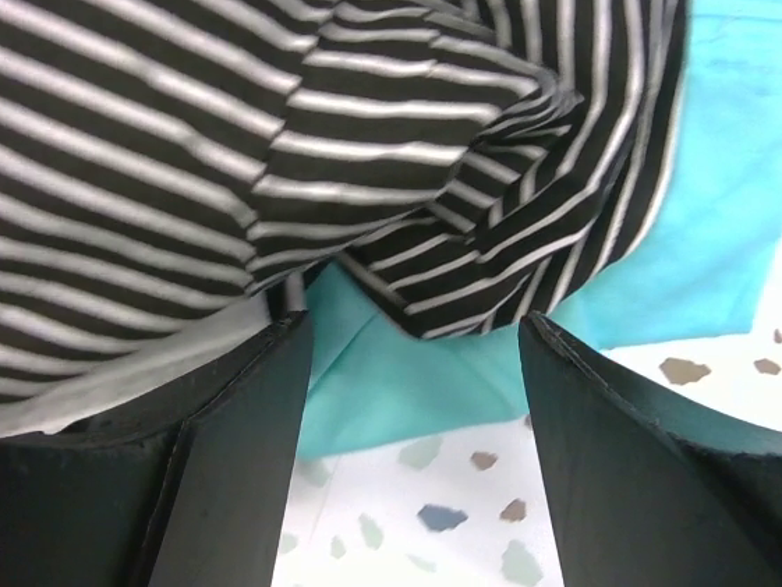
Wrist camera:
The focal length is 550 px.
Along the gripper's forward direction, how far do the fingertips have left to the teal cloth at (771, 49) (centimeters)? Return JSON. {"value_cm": 7.1}
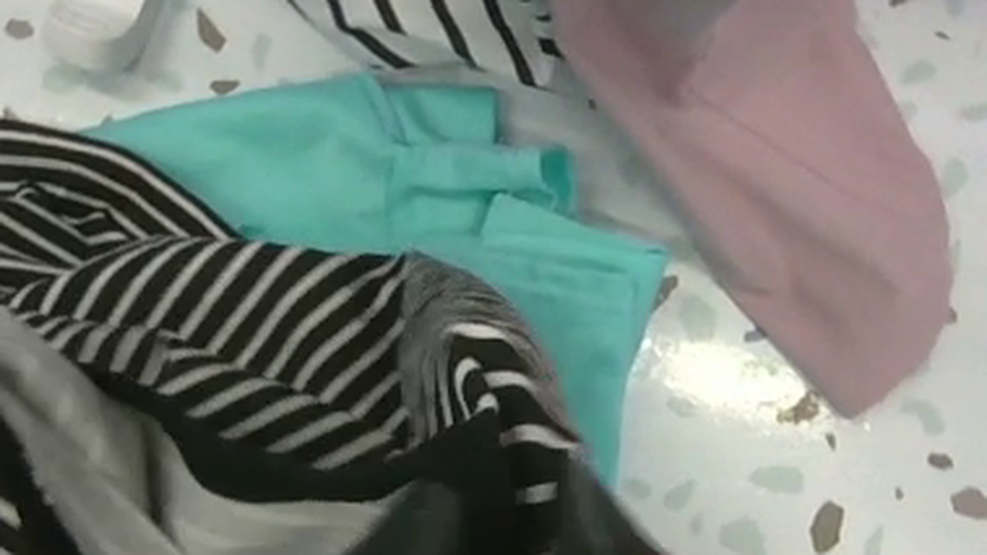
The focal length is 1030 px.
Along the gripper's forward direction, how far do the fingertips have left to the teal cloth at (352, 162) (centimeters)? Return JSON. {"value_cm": 21.3}
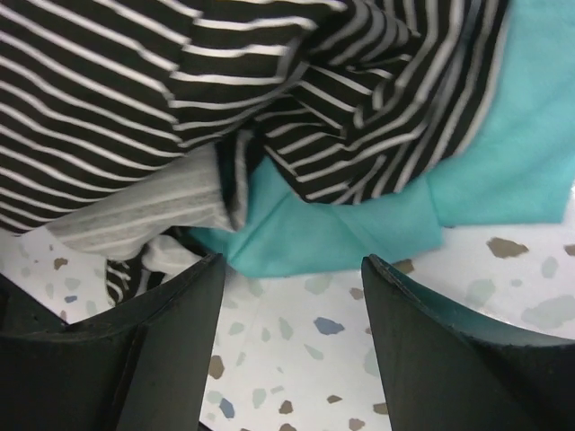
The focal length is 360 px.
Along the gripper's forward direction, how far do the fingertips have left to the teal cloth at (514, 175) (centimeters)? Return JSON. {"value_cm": 4.2}
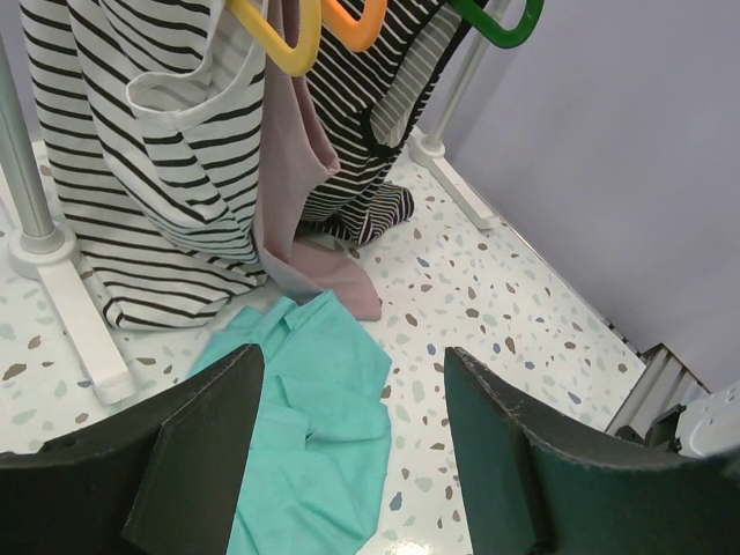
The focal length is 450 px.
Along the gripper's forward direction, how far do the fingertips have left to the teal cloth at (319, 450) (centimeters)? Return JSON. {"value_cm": 8.5}
